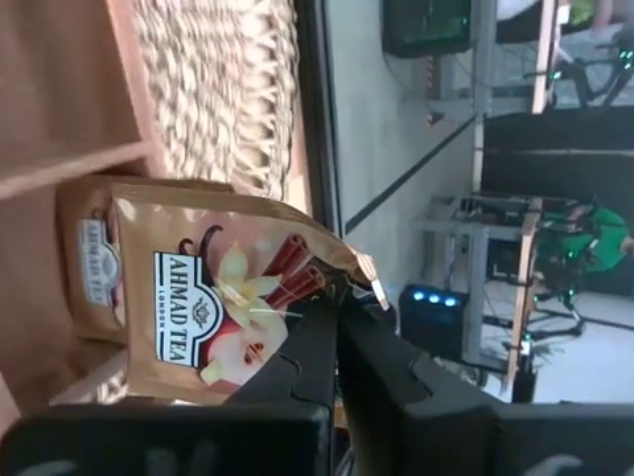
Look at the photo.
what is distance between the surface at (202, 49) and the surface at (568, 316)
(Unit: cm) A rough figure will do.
The distance is about 388cm.
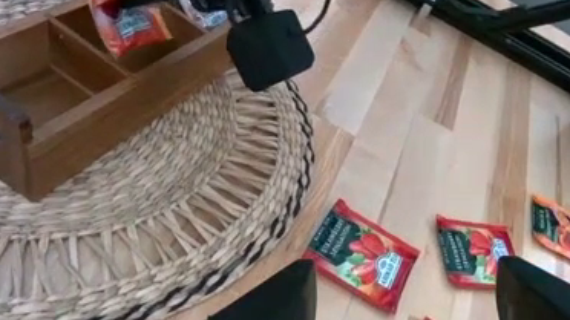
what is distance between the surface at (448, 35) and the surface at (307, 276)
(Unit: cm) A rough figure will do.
The distance is about 60cm.
